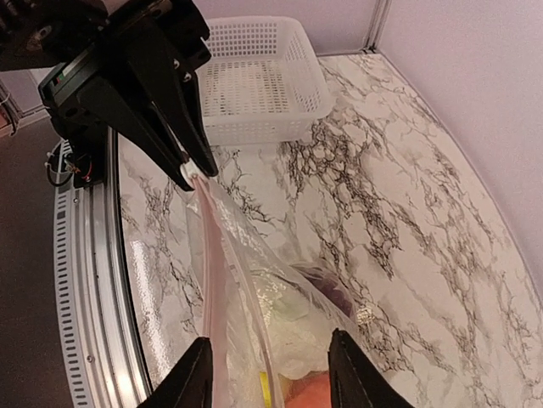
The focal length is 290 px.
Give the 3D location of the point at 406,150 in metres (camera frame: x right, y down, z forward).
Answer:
(0.290, -0.103, 0.543)

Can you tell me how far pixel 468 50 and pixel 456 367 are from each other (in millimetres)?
616

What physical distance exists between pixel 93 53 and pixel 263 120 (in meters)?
0.319

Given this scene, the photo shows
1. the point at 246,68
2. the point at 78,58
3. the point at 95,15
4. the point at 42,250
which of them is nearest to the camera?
the point at 95,15

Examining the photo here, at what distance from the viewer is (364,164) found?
51.8cm

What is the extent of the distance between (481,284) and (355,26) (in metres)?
0.731

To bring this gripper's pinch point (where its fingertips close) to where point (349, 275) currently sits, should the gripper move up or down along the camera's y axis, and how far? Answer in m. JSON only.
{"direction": "down", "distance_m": 0.060}

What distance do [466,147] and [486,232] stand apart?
0.692ft

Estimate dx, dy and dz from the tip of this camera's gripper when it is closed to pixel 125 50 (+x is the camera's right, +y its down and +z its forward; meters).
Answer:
(-0.068, -0.125, 0.024)

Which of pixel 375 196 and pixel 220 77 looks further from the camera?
pixel 220 77

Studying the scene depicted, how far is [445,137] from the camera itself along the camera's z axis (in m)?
0.573

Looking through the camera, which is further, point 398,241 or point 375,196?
point 375,196

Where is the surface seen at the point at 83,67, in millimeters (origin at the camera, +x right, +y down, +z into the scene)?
(-93, -69, 120)

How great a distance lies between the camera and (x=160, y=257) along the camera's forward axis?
0.419 m

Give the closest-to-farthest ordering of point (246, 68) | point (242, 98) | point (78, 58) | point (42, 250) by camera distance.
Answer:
point (78, 58), point (42, 250), point (242, 98), point (246, 68)

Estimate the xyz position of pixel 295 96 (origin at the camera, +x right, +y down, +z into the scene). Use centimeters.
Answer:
(6.6, -22.0, 58.7)

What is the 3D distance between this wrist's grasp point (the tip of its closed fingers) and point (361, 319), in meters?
0.346

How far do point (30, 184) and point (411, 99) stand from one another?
884mm

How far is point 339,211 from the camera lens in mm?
469

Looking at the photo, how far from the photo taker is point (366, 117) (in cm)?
58.0

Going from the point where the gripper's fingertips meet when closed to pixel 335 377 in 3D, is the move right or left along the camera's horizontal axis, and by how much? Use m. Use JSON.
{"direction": "right", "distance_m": 0.023}

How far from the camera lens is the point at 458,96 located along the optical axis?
538 mm

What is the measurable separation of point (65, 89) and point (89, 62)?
1.9 cm

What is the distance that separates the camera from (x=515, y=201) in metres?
0.452

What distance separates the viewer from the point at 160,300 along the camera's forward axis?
1.271 feet

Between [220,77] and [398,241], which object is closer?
[398,241]

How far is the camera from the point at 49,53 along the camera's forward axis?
3.22 inches
